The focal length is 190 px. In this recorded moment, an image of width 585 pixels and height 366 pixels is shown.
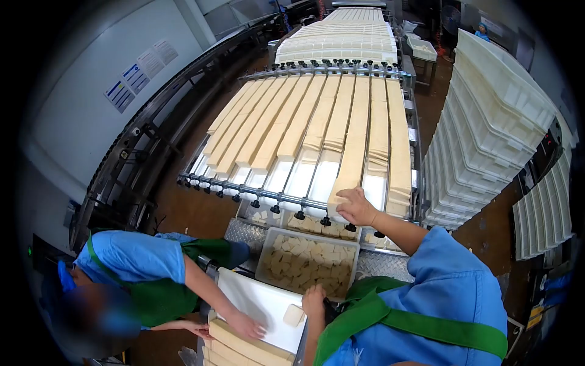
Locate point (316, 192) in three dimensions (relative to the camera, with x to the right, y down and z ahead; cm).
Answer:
(6.5, 0.7, 69.8)

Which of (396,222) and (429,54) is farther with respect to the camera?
(429,54)

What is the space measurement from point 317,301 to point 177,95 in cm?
451.3

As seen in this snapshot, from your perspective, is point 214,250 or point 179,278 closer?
point 179,278

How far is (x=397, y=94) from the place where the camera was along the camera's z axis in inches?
30.03

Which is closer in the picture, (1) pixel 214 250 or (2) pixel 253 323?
(2) pixel 253 323

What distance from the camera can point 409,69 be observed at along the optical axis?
42.81 inches

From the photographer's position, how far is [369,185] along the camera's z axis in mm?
636

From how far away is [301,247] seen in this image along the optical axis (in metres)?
1.272

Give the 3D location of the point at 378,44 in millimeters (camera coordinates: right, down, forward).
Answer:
(678, -1241, 1112)

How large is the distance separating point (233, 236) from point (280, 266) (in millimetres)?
725

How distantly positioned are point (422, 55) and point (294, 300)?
325.7cm

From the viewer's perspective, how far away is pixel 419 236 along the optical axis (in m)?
0.422

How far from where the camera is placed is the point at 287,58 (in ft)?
4.754

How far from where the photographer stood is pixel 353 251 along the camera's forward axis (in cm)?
121.2

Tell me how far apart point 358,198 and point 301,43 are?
1661 mm

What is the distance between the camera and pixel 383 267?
1.285 m

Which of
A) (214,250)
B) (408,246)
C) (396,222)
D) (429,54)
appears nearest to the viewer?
(408,246)

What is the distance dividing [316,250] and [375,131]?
2.857ft

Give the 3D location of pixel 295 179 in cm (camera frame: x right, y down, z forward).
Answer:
(-1.2, -4.5, 74.8)

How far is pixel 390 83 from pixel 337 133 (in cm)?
50.8

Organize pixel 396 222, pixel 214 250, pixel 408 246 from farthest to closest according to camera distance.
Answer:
pixel 214 250 → pixel 396 222 → pixel 408 246

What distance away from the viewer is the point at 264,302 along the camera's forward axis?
59.3cm
